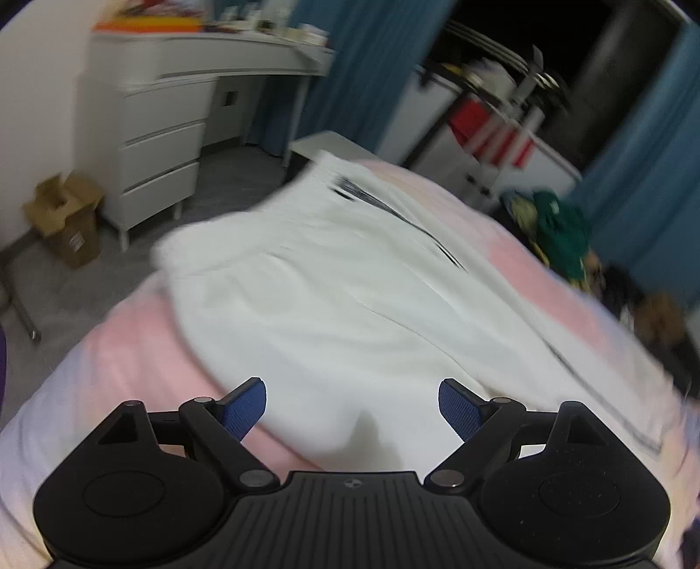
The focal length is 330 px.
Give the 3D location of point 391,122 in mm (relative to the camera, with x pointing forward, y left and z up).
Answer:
(1721, -247, 1069)

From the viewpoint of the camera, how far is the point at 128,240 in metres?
1.037

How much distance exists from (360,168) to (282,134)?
5.652 feet

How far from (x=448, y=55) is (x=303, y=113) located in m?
1.204

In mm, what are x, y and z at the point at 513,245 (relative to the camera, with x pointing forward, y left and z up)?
(675, -377, 129)

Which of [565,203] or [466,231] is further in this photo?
[565,203]

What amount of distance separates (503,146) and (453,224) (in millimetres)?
964

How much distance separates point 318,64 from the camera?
140.4 cm

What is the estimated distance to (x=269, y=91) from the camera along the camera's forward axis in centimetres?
174.8

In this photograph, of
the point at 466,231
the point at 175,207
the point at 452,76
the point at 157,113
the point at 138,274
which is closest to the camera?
the point at 466,231

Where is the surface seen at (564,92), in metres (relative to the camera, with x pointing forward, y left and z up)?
(1.323, -1.296, 1.265)

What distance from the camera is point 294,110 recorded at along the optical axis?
1729 millimetres

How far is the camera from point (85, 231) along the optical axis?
0.857 m

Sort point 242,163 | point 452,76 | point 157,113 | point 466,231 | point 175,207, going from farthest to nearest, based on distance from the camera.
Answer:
point 242,163
point 452,76
point 175,207
point 157,113
point 466,231

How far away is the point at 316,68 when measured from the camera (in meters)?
1.416

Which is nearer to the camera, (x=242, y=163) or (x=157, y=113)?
(x=157, y=113)

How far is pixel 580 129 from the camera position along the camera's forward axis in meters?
1.377

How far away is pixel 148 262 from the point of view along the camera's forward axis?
1.067m

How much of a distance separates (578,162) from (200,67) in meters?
2.032

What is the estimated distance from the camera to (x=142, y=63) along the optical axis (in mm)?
585

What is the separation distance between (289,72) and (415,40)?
747 millimetres

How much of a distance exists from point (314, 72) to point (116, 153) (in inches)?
45.48

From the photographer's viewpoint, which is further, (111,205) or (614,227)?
(614,227)
